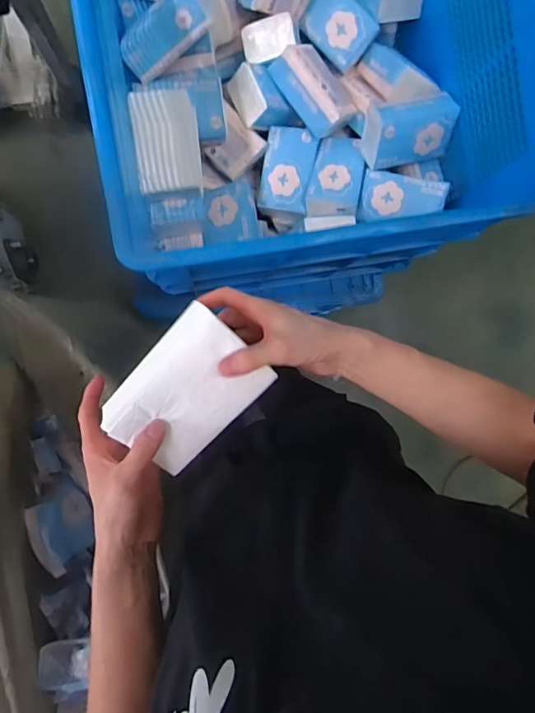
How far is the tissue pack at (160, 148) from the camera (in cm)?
70.5
